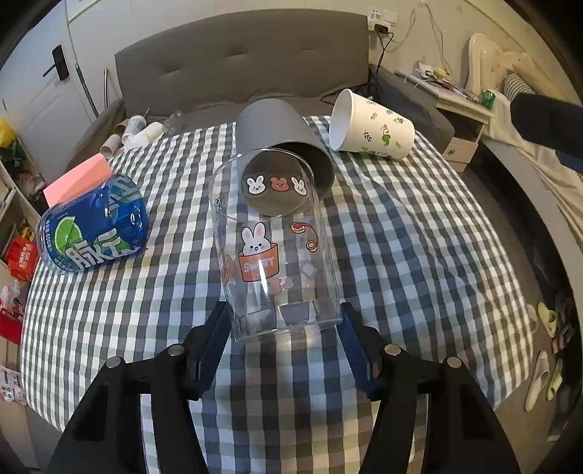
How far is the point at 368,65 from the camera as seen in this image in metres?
0.716

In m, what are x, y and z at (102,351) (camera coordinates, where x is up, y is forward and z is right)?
(-0.080, 0.121, -0.143)

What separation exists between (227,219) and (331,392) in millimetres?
114

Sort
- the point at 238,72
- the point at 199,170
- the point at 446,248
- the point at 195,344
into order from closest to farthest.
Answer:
the point at 195,344, the point at 446,248, the point at 199,170, the point at 238,72

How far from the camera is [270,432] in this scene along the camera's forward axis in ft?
0.322

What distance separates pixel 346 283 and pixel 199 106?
100.5 cm

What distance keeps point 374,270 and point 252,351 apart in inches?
3.97

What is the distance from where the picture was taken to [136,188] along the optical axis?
0.170m

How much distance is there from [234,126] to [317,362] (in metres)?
0.297

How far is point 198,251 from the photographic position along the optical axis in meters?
0.168

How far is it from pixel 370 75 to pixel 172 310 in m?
1.130

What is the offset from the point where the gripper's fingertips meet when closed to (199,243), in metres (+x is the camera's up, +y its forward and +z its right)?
(0.040, 0.042, -0.068)

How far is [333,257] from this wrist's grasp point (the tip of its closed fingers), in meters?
0.056

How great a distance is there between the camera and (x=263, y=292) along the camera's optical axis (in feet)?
0.316

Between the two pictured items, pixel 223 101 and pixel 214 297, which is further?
pixel 223 101

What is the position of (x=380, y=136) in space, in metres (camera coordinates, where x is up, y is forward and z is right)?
(0.112, 0.187, 0.096)

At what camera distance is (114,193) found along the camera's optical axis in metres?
0.129

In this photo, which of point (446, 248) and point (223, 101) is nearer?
point (446, 248)

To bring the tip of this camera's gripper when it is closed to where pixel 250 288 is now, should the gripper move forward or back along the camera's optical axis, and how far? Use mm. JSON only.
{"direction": "back", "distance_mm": 32}

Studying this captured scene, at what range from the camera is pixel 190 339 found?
0.081m

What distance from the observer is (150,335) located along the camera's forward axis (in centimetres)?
13.1

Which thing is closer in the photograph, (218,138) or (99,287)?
(99,287)

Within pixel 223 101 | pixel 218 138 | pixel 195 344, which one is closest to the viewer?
pixel 195 344

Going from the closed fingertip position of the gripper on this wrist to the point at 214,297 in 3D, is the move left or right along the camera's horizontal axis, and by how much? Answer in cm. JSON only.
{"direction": "left", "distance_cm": 4.7}

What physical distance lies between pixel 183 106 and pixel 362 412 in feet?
3.651

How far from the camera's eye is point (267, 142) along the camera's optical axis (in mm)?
132

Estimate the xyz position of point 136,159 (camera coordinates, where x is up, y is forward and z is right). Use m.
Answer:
(0.130, 0.255, -0.213)
